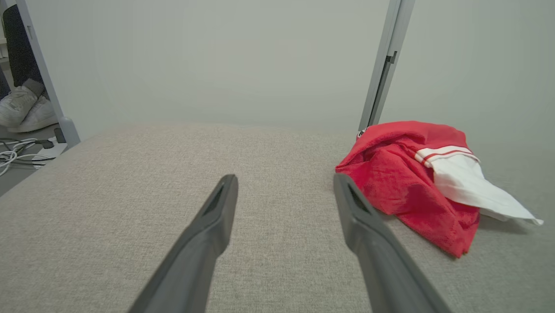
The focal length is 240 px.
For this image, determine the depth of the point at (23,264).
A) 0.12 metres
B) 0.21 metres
B)

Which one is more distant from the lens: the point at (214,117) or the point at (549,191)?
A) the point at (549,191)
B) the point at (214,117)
B)

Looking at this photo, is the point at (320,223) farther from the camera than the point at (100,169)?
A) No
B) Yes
A)

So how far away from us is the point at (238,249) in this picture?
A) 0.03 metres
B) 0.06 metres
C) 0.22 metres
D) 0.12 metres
C)

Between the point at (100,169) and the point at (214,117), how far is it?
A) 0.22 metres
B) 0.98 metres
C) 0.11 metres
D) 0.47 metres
D)

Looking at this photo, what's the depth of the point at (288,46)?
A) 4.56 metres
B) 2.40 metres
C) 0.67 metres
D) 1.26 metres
C)

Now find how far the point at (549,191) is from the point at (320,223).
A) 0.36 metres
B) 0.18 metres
A)

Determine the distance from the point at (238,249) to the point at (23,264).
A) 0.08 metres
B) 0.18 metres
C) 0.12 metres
B)

